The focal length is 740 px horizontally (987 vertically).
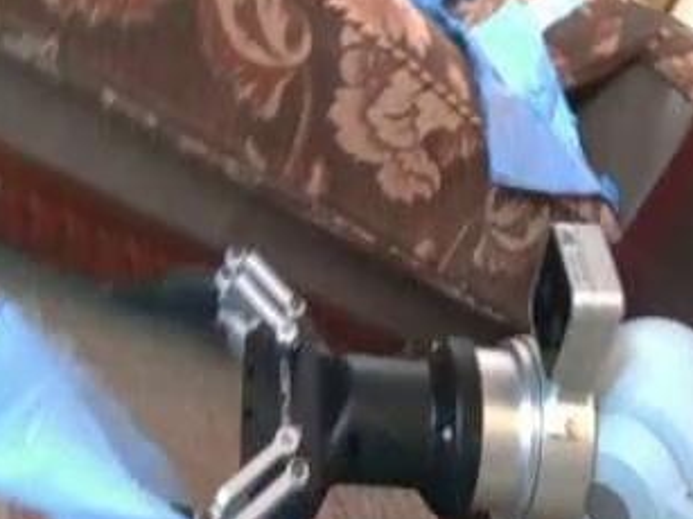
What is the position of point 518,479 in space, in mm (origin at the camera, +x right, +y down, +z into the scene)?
(88, 84, 366)

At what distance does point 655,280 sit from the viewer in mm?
704

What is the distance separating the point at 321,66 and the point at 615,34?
2.443 ft

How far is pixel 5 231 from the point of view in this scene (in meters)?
0.826

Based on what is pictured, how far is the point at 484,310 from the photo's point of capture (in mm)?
1078

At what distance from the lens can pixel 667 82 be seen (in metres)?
1.330

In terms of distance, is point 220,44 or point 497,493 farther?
point 220,44

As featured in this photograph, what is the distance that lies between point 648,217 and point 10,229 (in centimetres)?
67.7

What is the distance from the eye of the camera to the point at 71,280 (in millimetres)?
993

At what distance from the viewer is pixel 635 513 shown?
361 millimetres

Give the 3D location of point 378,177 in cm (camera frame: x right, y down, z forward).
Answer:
(4.0, -7.4, 91.4)

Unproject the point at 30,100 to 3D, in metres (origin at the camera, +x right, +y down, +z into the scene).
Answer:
(-0.330, -0.123, 0.791)

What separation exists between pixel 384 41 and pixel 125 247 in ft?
1.174

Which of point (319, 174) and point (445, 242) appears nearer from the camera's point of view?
point (319, 174)

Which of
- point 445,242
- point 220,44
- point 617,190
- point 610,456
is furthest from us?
point 617,190

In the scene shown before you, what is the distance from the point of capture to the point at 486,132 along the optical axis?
3.249 feet

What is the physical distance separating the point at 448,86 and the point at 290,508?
67.4cm

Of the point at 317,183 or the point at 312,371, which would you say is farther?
the point at 317,183

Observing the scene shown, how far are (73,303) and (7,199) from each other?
0.607 ft

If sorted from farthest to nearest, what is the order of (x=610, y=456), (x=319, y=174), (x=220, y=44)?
(x=319, y=174)
(x=220, y=44)
(x=610, y=456)

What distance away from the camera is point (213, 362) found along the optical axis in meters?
1.081

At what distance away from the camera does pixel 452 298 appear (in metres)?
1.056
